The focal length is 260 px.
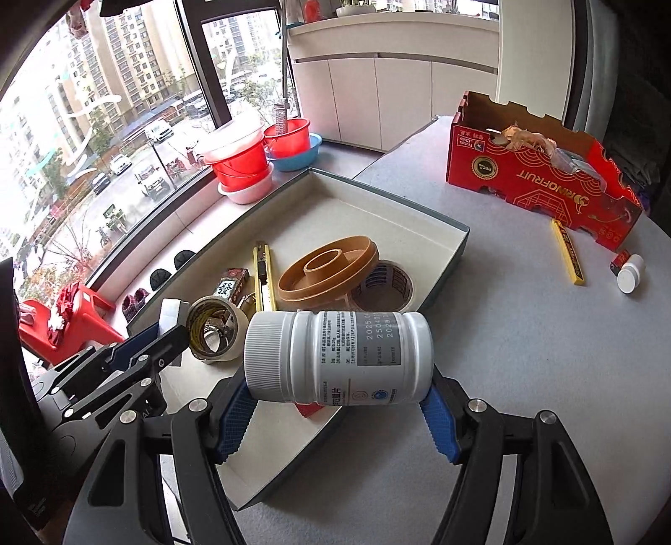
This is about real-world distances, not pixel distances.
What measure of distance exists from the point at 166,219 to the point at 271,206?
4.054ft

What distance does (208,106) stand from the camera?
1041mm

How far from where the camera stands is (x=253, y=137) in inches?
40.02

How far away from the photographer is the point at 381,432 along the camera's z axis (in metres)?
0.157

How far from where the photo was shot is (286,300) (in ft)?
0.592

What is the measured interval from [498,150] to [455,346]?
0.227m

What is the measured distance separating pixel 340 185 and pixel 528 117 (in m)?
0.403

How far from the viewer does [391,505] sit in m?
0.125

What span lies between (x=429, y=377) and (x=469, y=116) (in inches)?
20.02

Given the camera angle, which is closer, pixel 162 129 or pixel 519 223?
pixel 519 223

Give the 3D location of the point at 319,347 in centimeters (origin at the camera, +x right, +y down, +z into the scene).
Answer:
(-0.7, 2.1, 8.9)

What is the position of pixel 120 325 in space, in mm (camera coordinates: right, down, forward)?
(-1076, 190, 932)

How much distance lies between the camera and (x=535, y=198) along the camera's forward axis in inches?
9.46

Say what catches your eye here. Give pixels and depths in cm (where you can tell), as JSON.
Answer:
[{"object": "red cardboard fruit box", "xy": [540, 168], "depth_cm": 20.6}, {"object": "white pill bottle", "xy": [339, 361], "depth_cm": 8.8}, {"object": "yellow pencil-like bar", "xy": [568, 252]}, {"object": "small white bottle", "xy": [628, 273]}]

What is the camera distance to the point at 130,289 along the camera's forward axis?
107.0cm

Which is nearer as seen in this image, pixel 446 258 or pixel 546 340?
pixel 546 340

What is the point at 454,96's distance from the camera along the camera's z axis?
2.553 feet

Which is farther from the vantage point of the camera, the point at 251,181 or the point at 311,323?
the point at 251,181
